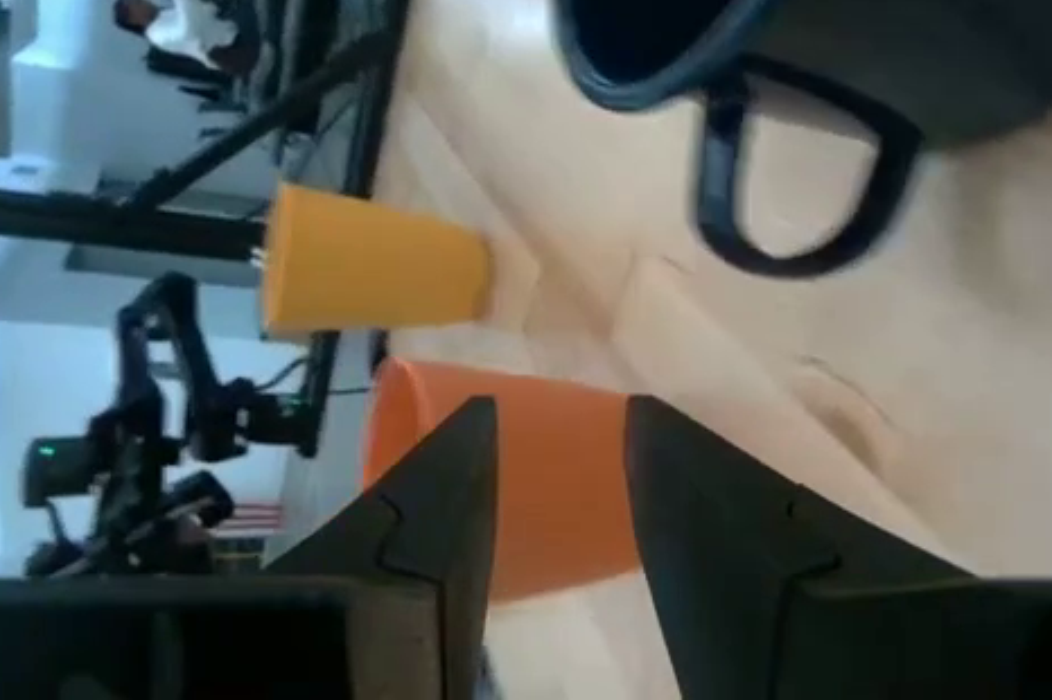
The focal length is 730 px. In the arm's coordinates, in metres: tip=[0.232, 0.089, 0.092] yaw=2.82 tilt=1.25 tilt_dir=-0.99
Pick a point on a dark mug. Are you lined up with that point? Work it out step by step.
Dark mug: at (870, 1)
Where the gripper would land, going straight down: (1042, 442)
Offset right in the picture ~ 0.028 m, after correcting for the viewing angle (in raw pixels, the point is left of the landing spot)
Offset up in the picture ~ 0.066 m
Picture right, in the arm's axes = (cos(yaw), sin(yaw)) = (cos(2.82), sin(2.82)) = (-0.949, 0.316)
Picture up, in the arm's axes = (-sin(yaw), cos(yaw)) = (-0.316, -0.949)
Move = offset right * picture right + offset up * picture up = 0.028 * (-0.949, 0.316) + 0.066 * (-0.316, -0.949) = (-0.047, -0.054) m
Target = tip + move = (0.232, 0.089) + (-0.047, -0.054) = (0.185, 0.035) m
Length of the move = sqrt((-0.047)**2 + (-0.054)**2) = 0.072 m
Lined up (within 0.02 m)? 0.072 >= 0.02, so no
